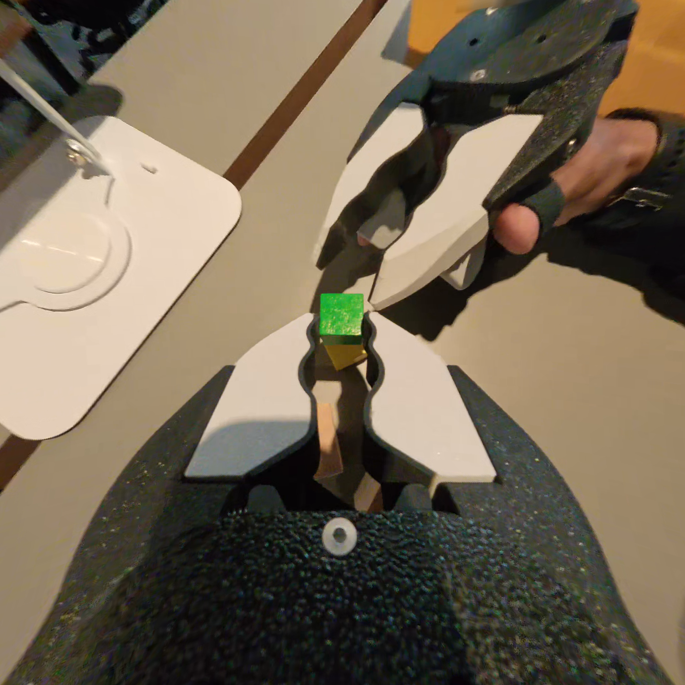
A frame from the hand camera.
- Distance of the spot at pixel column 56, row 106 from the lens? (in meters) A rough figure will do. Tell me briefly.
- Maybe 1.39 m.
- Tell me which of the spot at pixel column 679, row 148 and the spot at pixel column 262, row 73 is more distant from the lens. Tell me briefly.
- The spot at pixel column 262, row 73 is farther.
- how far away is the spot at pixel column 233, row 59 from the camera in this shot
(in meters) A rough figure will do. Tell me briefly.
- 0.26 m from the camera.
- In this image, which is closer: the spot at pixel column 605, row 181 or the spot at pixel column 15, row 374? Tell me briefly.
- The spot at pixel column 605, row 181 is in front.
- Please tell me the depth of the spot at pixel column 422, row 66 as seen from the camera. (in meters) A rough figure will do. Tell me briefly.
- Maybe 0.15 m.
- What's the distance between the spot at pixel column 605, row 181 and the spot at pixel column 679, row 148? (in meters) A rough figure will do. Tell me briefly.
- Around 0.05 m, point to point.
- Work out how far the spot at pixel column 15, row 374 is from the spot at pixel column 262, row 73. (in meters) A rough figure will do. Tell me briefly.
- About 0.31 m.
